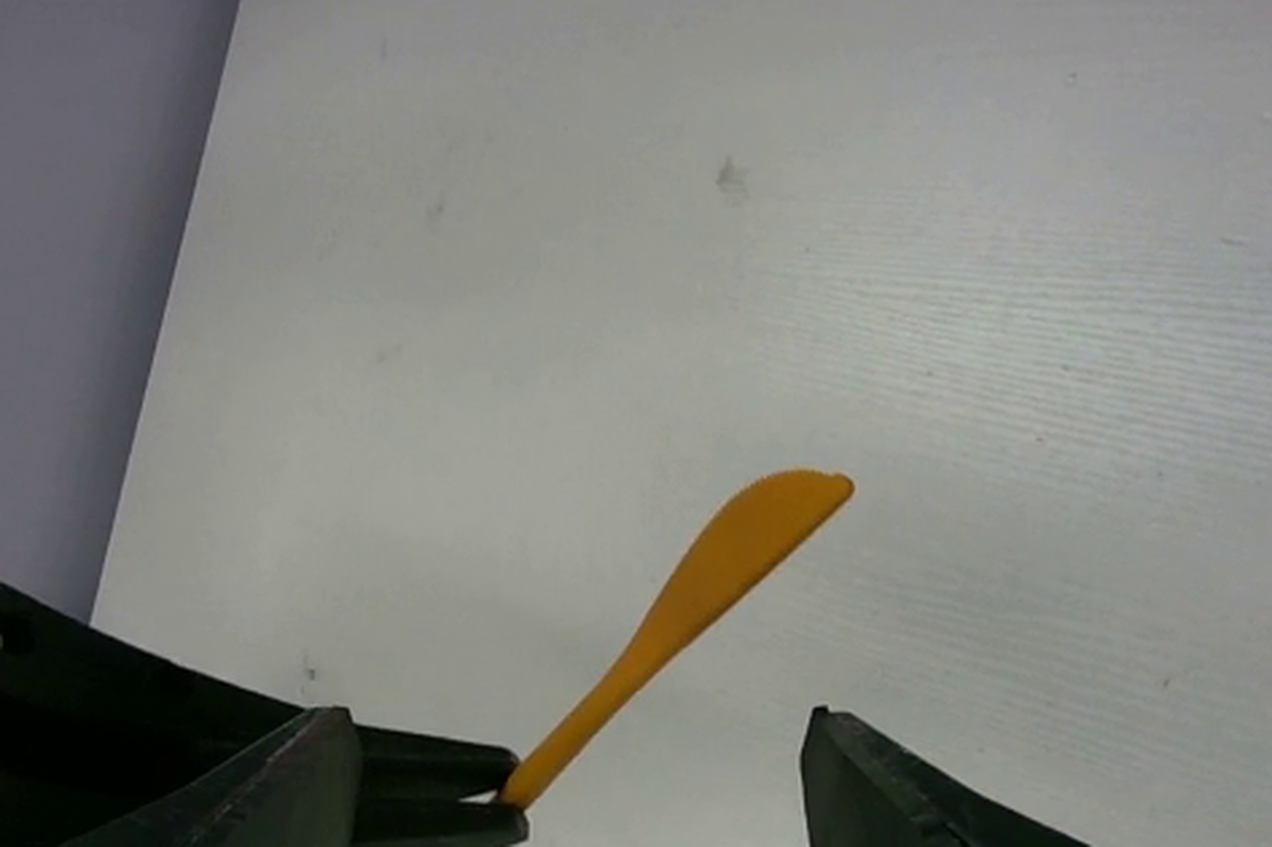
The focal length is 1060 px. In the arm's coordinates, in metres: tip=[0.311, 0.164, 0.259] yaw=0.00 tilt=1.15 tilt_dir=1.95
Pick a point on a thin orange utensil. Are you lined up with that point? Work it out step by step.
Thin orange utensil: pixel (778, 509)
Going straight down, the gripper lands at: (1087, 737)
Gap right in the image ≈ 0.017 m (as if seen from straight overhead; perspective puts the point's pixel left of the landing spot)
Gap up in the image ≈ 0.033 m
Image right, in the arm's axes = (cos(yaw), sin(yaw)) = (cos(0.00), sin(0.00)) = (1.000, 0.000)
Image up, in the arm's axes = (-sin(yaw), cos(yaw)) = (0.000, 1.000)
Move = gap right · image right + gap up · image up = 0.017 · (1.000, 0.000) + 0.033 · (0.000, 1.000) = (0.017, 0.033) m
New position = tip + move = (0.311, 0.164) + (0.017, 0.033) = (0.328, 0.197) m
Distance to move = √(0.017² + 0.033²) = 0.037 m
Lined up (within 0.02 m)? 0.037 ≥ 0.02, so no
